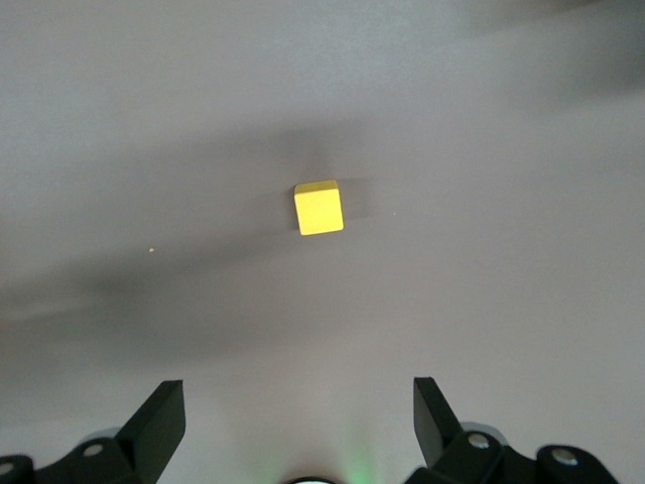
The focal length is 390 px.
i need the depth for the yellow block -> Close to 439 millimeters.
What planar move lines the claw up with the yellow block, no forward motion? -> The offset is 8 millimeters right and 68 millimeters up.
